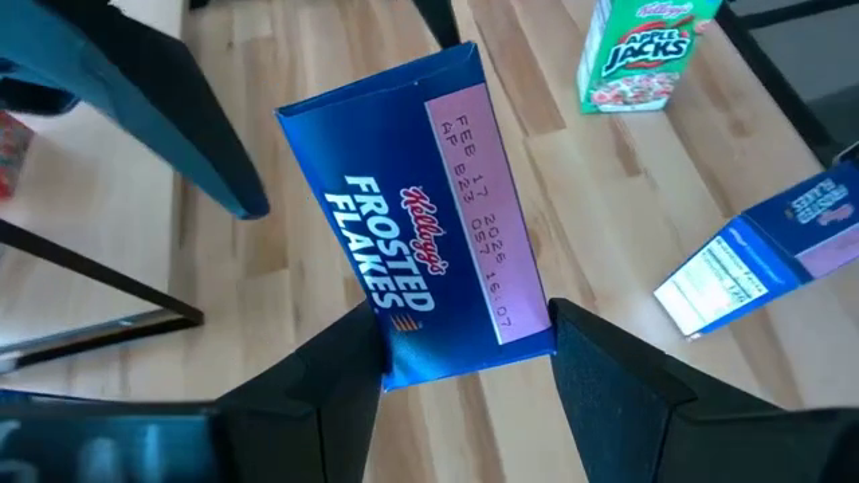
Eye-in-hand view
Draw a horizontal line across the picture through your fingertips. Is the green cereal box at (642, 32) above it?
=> yes
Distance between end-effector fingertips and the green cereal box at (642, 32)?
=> 30.7 centimetres
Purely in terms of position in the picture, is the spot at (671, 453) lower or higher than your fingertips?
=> lower
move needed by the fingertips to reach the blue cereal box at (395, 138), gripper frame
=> 1.7 centimetres to the left; 4.6 centimetres up; 1.1 centimetres back
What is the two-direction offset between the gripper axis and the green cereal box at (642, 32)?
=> 14.3 centimetres to the right; 9.4 centimetres up
